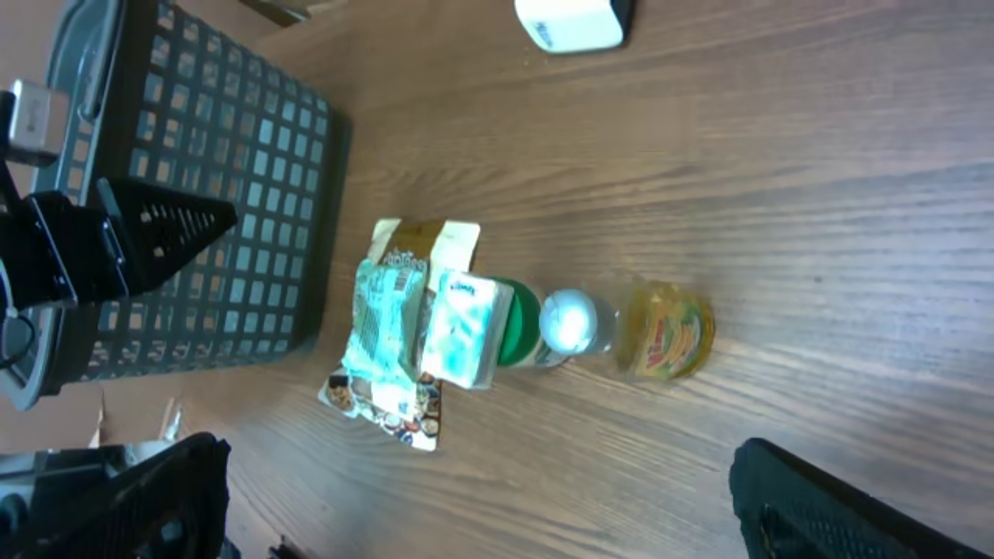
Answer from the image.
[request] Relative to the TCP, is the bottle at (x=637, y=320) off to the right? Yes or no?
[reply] yes
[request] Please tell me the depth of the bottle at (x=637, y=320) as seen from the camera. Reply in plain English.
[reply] 10.1 in, roughly.
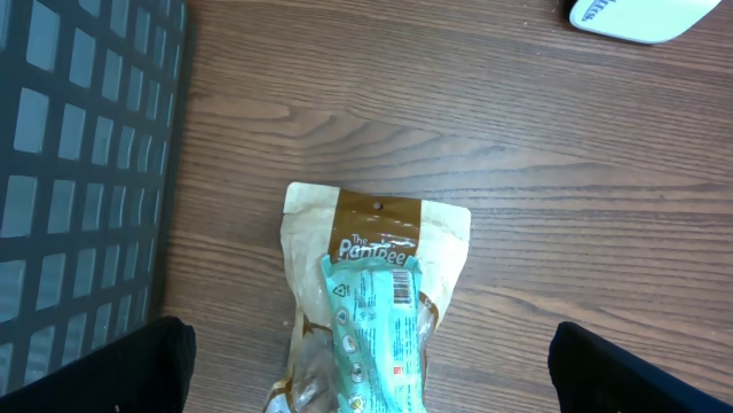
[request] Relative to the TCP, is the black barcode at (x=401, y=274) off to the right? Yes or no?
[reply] yes
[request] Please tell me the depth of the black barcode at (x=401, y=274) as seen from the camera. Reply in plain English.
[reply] 10.8 in, roughly.
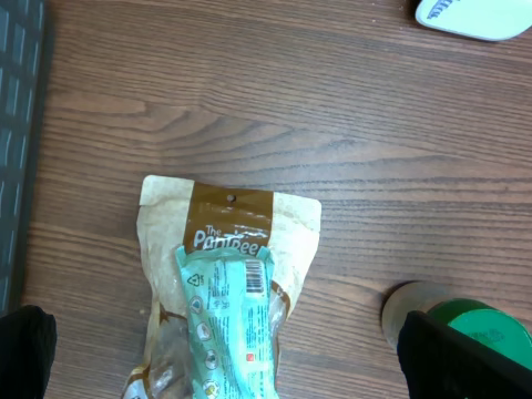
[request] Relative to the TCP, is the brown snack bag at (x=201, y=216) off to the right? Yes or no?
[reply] no
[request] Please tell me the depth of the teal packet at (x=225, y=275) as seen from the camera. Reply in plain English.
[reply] 10.5 in, roughly.
